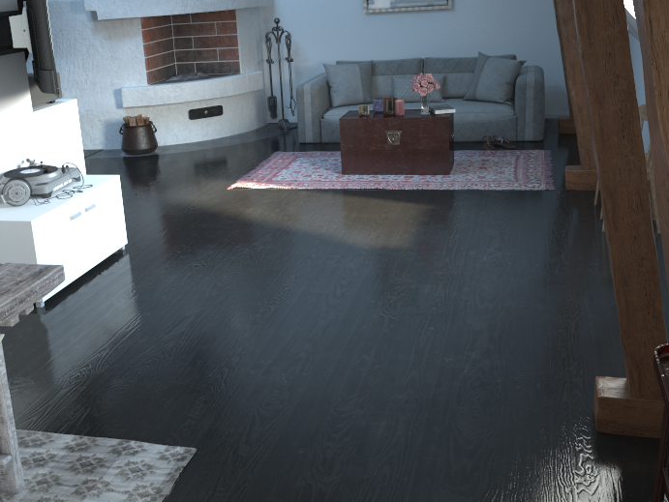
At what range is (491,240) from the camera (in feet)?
18.0

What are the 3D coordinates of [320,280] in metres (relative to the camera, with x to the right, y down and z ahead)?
(-0.08, 0.17, 4.93)

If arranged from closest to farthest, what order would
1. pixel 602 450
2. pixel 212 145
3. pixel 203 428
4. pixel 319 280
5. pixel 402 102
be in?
pixel 602 450 → pixel 203 428 → pixel 319 280 → pixel 402 102 → pixel 212 145

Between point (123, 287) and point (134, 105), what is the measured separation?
4385mm

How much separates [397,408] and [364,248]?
81.8 inches

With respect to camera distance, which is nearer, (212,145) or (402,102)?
(402,102)

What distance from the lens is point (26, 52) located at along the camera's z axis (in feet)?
44.0

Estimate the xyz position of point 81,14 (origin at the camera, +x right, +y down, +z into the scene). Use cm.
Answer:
(-266, -249, 879)

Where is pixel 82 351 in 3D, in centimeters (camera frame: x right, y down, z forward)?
(-122, 49, 413)

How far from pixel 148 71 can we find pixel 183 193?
97.6 inches

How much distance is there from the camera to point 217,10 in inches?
352

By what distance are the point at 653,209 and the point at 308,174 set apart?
2.92 metres

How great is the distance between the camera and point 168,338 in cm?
424

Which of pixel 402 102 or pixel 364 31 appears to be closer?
pixel 402 102

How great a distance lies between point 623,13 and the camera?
2797 millimetres

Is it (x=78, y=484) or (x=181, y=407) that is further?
(x=181, y=407)

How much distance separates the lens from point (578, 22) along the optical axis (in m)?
2.83

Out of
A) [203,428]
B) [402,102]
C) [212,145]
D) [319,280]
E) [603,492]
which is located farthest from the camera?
[212,145]

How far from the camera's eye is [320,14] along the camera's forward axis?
9647mm

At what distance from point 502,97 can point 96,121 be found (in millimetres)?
4249

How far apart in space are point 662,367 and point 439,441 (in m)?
1.21

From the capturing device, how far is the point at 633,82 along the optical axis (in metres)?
2.86

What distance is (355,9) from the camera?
9550mm
